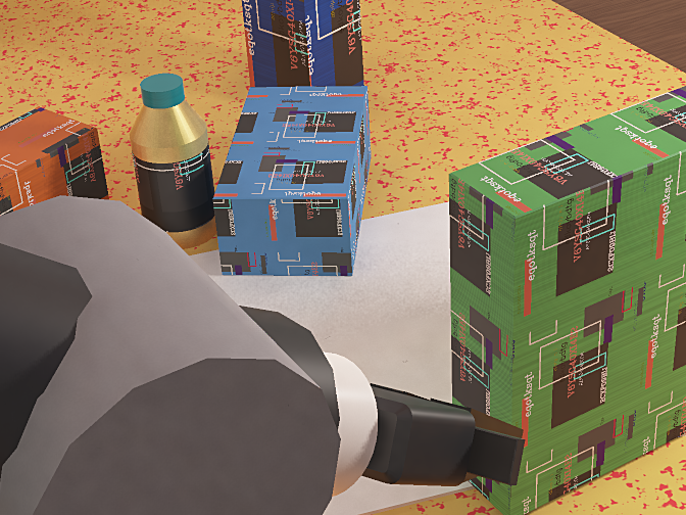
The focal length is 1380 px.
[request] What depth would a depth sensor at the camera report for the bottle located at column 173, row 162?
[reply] 0.971 m
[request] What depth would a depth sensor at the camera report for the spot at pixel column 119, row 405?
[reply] 0.405 m
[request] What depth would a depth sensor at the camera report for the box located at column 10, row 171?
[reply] 0.974 m
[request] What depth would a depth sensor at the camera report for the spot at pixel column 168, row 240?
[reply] 0.514 m
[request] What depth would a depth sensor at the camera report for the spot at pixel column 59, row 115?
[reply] 1.042 m
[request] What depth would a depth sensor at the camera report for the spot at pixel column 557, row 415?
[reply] 0.735 m
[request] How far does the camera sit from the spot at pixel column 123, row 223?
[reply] 0.495 m
